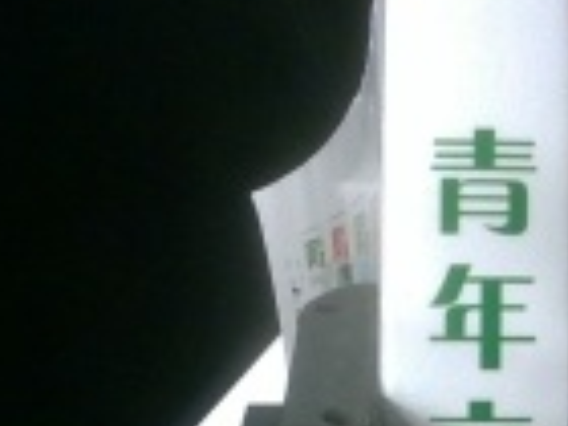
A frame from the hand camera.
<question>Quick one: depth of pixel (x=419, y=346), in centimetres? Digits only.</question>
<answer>8.6</answer>
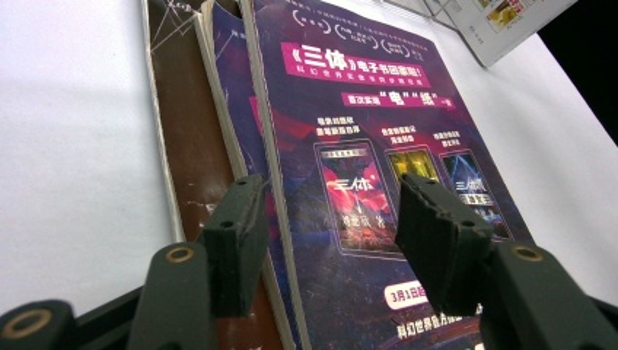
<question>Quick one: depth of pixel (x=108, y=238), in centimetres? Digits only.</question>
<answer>11.8</answer>
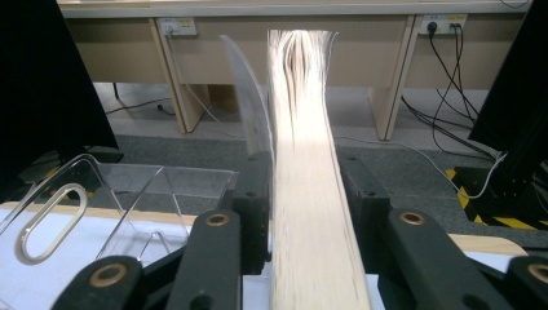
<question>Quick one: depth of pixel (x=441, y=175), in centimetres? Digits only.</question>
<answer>136.8</answer>
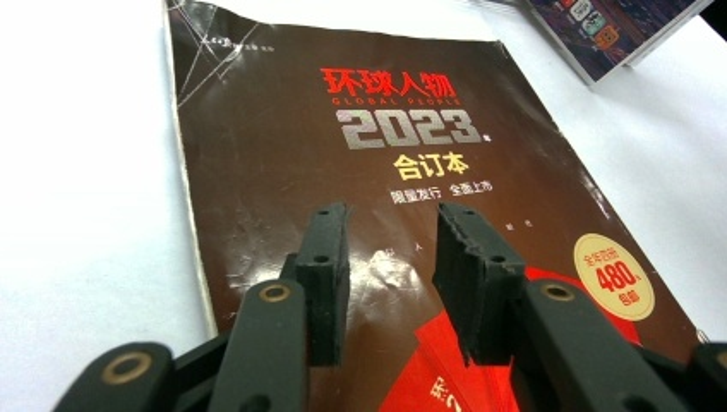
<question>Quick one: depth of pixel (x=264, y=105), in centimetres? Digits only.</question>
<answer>16.0</answer>
